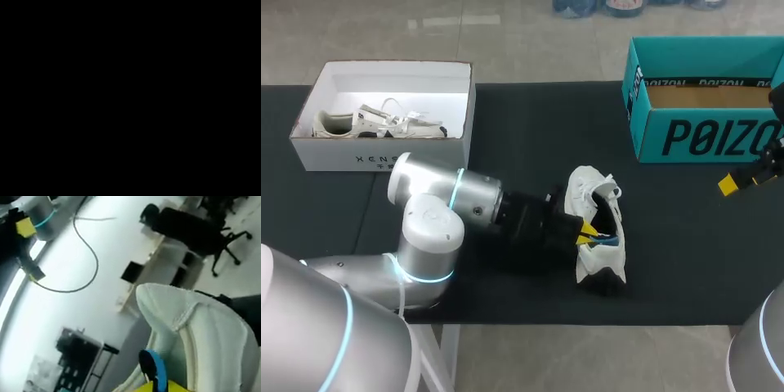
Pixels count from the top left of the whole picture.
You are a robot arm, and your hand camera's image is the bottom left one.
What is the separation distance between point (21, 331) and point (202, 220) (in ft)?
10.633

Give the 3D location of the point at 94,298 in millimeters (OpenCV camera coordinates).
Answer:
(-617, 72, 3063)

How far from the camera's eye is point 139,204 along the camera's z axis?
3.430m

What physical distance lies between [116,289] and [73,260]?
94.1 centimetres

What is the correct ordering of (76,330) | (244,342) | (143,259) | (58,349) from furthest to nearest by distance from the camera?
(143,259), (76,330), (58,349), (244,342)

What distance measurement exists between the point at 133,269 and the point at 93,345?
4.343 ft

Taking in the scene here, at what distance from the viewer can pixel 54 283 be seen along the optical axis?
3.030 metres

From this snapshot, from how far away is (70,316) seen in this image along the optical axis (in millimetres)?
2972

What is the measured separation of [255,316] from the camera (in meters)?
0.155

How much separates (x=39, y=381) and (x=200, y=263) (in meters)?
3.266

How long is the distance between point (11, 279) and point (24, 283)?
57.1 cm

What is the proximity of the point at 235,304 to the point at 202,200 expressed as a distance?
5.701 ft

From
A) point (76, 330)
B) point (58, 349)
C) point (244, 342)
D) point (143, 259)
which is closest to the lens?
point (244, 342)

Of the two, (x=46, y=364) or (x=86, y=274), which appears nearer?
(x=46, y=364)

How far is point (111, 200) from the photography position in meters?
3.387

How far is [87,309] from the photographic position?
3.022m

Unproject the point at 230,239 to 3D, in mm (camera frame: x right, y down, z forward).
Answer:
(1094, -649, 1794)

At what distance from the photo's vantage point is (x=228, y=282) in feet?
5.463

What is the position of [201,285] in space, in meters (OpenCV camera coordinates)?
(0.915, -0.120, 2.252)

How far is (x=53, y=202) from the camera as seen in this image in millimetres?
515

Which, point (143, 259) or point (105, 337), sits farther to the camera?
point (143, 259)

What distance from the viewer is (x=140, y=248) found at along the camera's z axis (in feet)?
10.807
